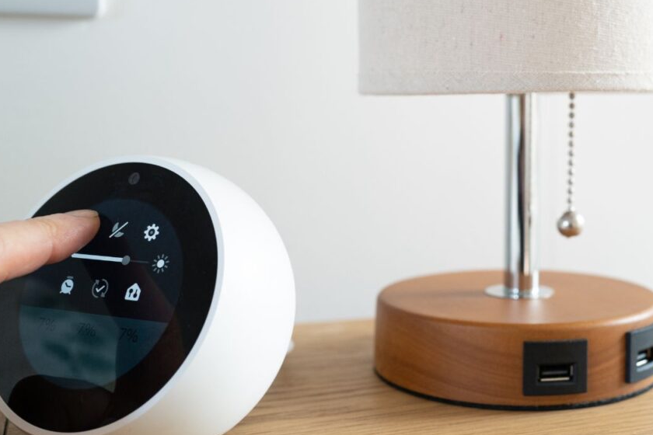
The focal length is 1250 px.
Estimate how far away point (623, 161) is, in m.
0.665
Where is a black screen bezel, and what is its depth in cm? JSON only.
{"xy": [170, 342], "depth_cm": 39.1}
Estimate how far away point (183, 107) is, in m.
0.580
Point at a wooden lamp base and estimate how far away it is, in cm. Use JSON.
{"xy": [518, 340], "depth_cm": 45.3}
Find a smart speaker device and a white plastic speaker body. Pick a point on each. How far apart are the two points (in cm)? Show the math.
Smart speaker device: pixel (144, 315), depth ≈ 39.9 cm
White plastic speaker body: pixel (219, 342), depth ≈ 38.9 cm
Difference across the image ≈ 2.6 cm
Depth difference = 39.9 − 38.9 = 1.0 cm
Distance = √(difference across the image² + depth difference²) = √(2.6² + 1.0²) = 2.8 cm
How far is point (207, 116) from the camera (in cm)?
58.4
